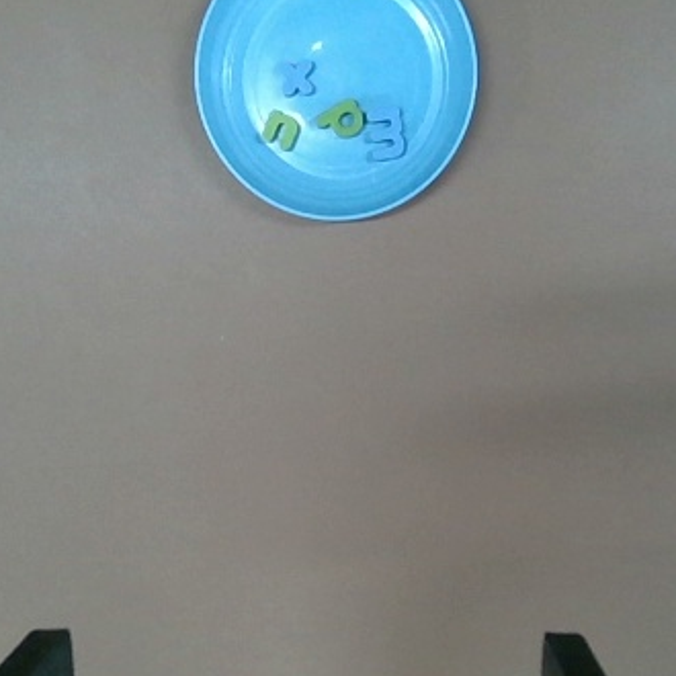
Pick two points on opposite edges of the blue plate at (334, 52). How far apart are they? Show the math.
Real size ≈ 19.9 cm
Edges: (195, 72), (476, 72)
Size in the image = 476 - 195 = 281 px
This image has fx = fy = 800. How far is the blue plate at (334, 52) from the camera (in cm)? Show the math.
Distance = focal length × real size / size in the image = 800 × 19.9 / 281 = 56.7 cm
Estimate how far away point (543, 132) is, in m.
0.59
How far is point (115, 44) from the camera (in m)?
0.58
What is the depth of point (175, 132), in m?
0.59
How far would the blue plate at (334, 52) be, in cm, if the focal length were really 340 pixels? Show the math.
Distance = focal length × real size / size in the image = 340 × 19.9 / 281 = 24.1 cm
